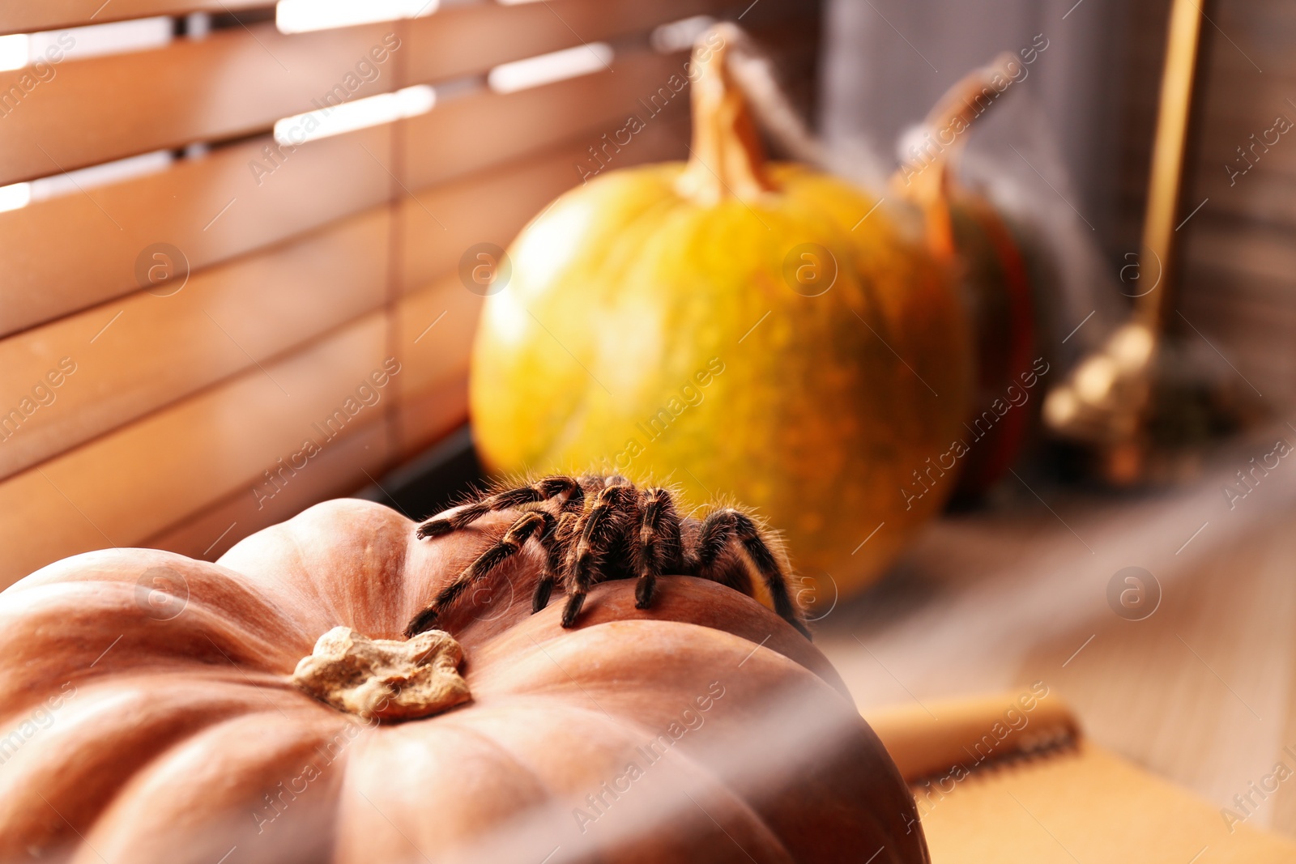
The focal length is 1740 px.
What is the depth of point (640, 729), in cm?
43.9
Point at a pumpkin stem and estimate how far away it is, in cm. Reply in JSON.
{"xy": [949, 145], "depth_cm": 84.1}
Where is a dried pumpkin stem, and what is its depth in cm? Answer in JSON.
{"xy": [721, 129], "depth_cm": 73.3}
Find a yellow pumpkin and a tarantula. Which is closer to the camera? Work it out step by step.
Yellow pumpkin: at (735, 342), depth ≈ 69.6 cm
Tarantula: at (612, 543), depth ≈ 48.0 cm
Compare the depths: 48.0 < 69.6
Answer: tarantula
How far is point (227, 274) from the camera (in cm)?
65.0
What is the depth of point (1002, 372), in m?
0.874
